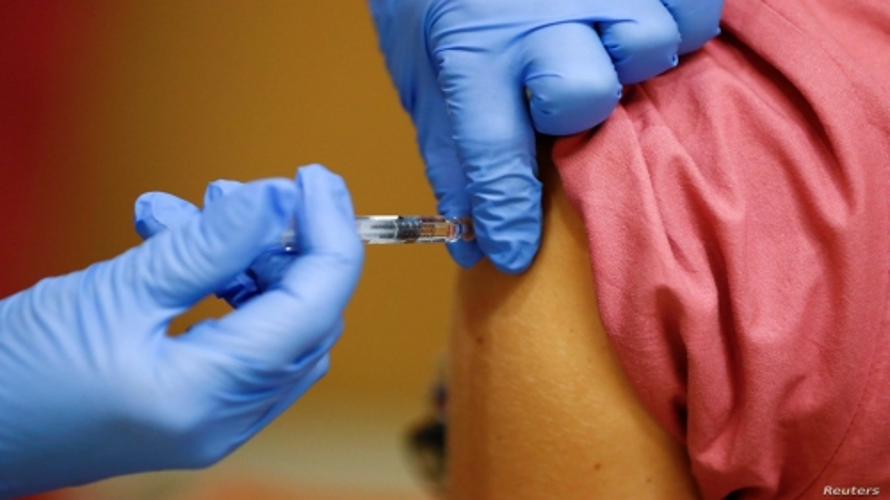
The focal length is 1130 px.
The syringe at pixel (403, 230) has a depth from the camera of 0.372 m.
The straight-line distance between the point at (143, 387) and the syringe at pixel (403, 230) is 0.103 m.
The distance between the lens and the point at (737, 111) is 0.354 m.
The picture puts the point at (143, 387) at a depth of 0.309 m.
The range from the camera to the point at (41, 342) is 0.325 m.
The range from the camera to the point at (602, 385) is 0.359 m.
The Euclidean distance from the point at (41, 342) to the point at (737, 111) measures 0.222 m.
